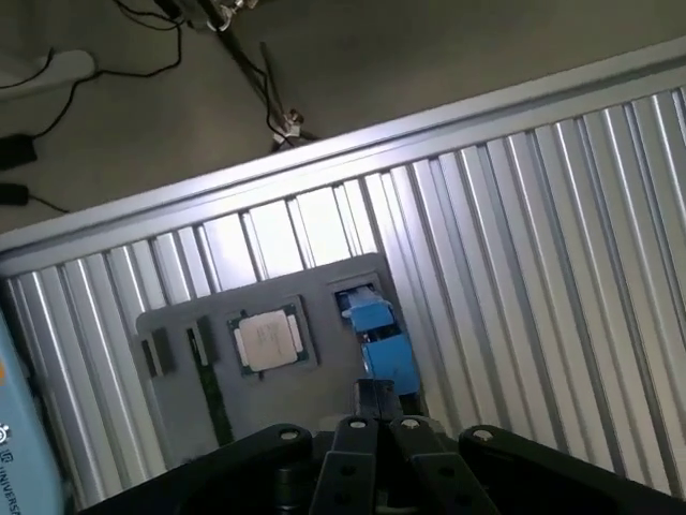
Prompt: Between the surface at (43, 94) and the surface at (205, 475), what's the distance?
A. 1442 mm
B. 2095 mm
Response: A

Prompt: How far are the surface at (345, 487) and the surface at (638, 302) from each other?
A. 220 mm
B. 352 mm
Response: B

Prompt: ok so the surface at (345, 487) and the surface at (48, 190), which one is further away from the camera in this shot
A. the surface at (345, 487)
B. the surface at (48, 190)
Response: B

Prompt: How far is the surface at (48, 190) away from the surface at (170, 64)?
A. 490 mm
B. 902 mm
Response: A

